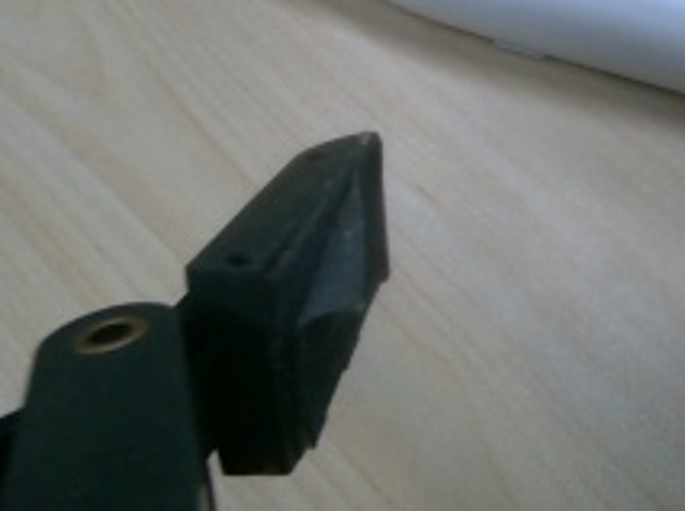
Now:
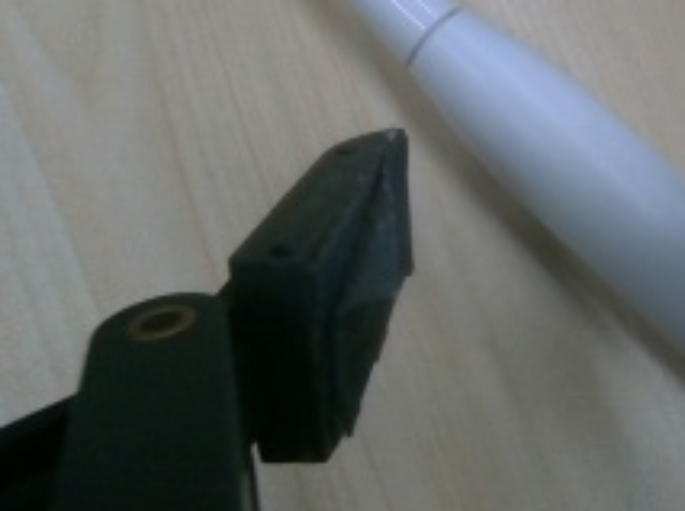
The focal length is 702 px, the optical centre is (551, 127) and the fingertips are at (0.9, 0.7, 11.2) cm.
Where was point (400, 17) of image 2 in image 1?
out of view
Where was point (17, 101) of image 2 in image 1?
[48, 124]
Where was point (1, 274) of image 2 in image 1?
[76, 245]
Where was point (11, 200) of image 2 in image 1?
[66, 192]
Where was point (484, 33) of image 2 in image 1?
out of view
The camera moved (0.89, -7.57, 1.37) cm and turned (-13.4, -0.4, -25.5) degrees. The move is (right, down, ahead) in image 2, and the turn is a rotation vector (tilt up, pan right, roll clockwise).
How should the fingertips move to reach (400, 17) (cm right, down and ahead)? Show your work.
In image 1: out of view, so can't triangulate
Estimated depth ≈ 13.1 cm
Right of the camera = (x - centre x) × depth / focal length = (400 - 551) × 13.1 / 702 = -2.8 cm
Down from the camera = (y - centre y) × depth / focal length = (17 - 127) × 13.1 / 702 = -2.1 cm
From the fingertips = (right, down, depth) - fingertips = (-2.8, -2.1, 13.1) - (0.9, 0.7, 11.2) = (-3.7, -2.8, 1.9) cm
Between the fingers? no
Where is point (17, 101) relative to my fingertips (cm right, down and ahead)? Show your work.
In image 1: (48, 124)
Lens distortion: small
Corrected for the turn = (48, 124) rotated by (13.4, 0.4, 25.5) degrees = (112, -271)
Parallax in y = -271 - 101 = -372 px
Pixels from centre = -271 - 127 = -398 px
Depth = (focal length × move down - pixels from centre × move ahead) / parallax = (702 × (-7.57) - (-398) × 1.37) / (-372) = (-5314.14 - (-545.26)) / (-372) = -4768.88 / (-372) = 12.8 cm
Right of the camera ≈ -9.9 cm
Down from the camera ≈ -0.5 cm
From the fingertips = (right, down, depth) - fingertips = (-9.9, -0.5, 12.8) - (0.9, 0.7, 11.2) = (-10.8, -1.2, 1.6) cm
Between the fingers? no
